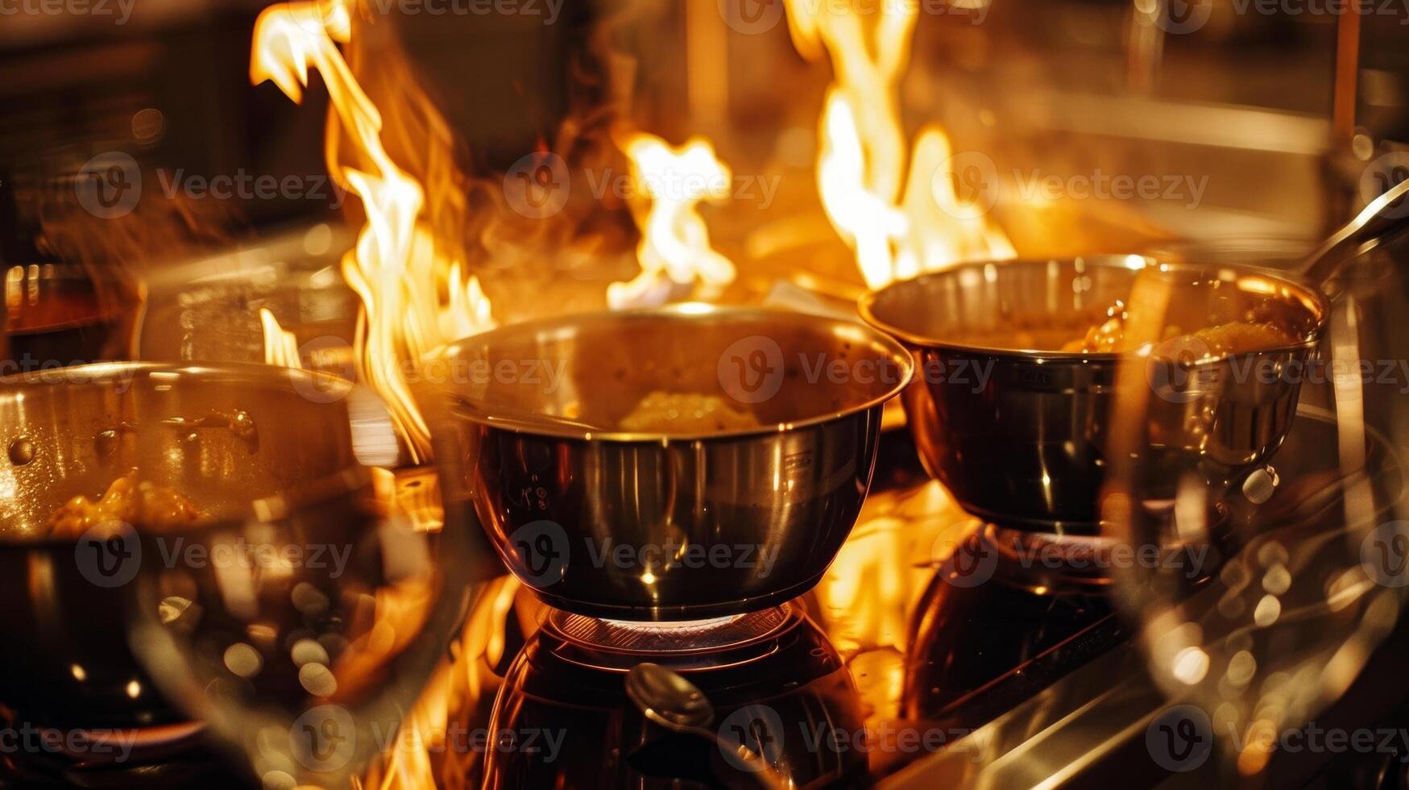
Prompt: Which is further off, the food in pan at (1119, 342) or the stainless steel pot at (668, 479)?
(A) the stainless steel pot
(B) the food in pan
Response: (B)

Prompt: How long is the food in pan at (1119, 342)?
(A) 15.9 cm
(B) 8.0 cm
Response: (A)

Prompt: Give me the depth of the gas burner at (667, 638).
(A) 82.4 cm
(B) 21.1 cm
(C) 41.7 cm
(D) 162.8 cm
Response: (A)

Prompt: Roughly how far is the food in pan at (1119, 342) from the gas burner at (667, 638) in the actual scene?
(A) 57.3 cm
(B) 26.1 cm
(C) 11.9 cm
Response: (B)

